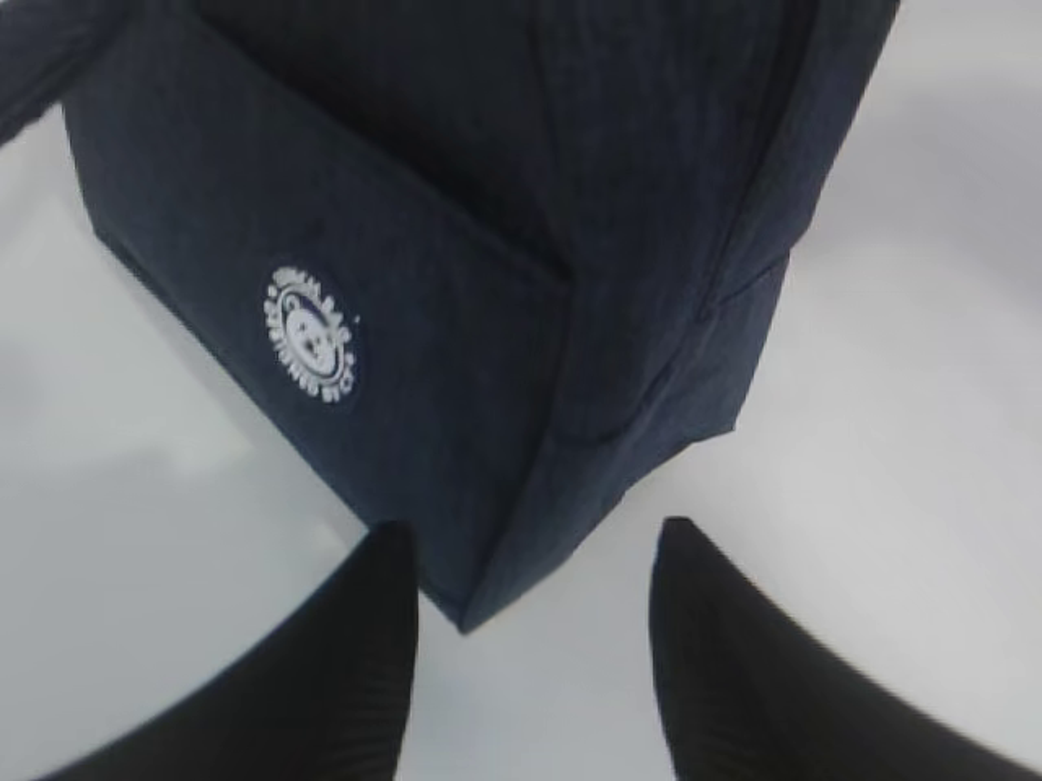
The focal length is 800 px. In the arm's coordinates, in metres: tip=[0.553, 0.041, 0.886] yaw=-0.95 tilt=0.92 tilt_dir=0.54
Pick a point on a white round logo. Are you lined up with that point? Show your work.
White round logo: at (310, 339)
Going straight down, the gripper lands at: (488, 712)
Error right in the image ≈ -0.046 m
Error up in the image ≈ 0.064 m
Image right, in the arm's axes = (cos(yaw), sin(yaw)) = (cos(-0.95), sin(-0.95)) = (0.582, -0.813)
Image up, in the arm's axes = (-sin(yaw), cos(yaw)) = (0.813, 0.582)
Move = error right × image right + error up × image up = -0.046 × (0.582, -0.813) + 0.064 × (0.813, 0.582) = (0.025, 0.075) m
Target = tip + move = (0.553, 0.041) + (0.025, 0.075) = (0.578, 0.116) m
Length of the move = √(0.025² + 0.075²) = 0.079 m
Lined up (within 0.02 m)? 0.079 ≥ 0.02, so no
